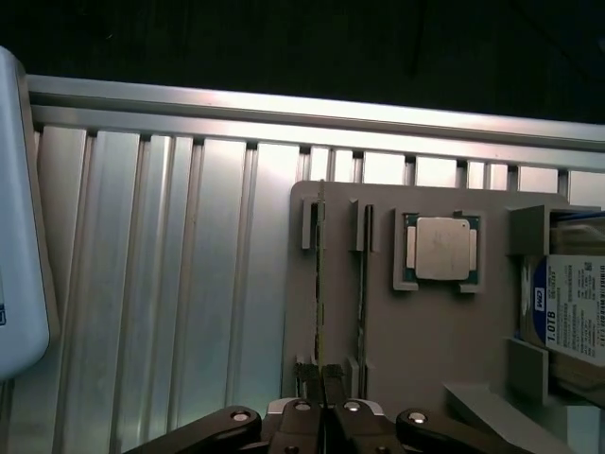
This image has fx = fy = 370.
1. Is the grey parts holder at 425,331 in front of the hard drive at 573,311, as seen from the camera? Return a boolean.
false
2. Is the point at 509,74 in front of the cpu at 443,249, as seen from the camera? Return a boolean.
false
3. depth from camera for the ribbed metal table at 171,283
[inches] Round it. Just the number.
11
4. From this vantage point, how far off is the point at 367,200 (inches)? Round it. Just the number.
10
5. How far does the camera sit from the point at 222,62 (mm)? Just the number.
1128
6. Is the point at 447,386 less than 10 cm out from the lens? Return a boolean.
false
